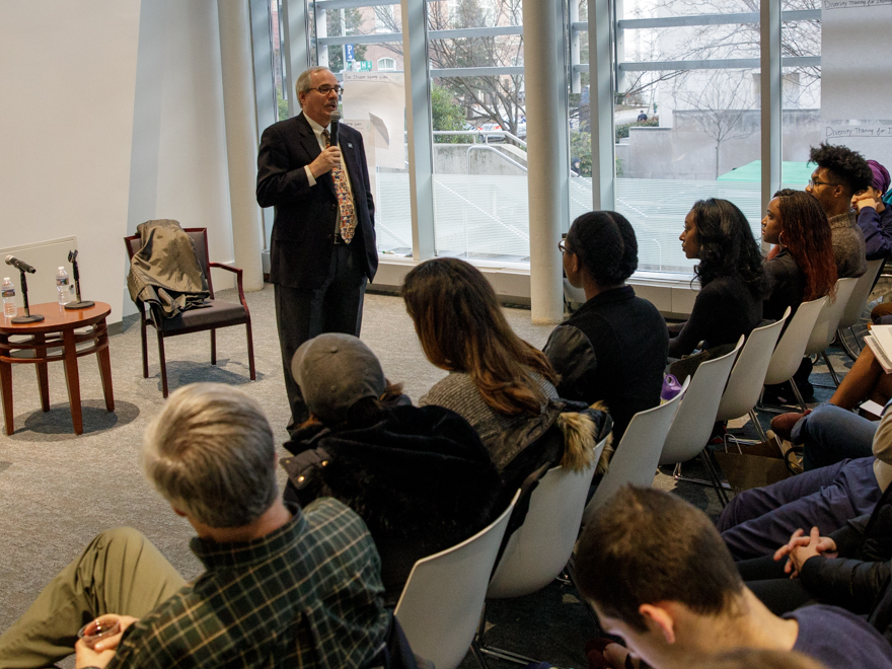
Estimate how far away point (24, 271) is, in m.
5.008
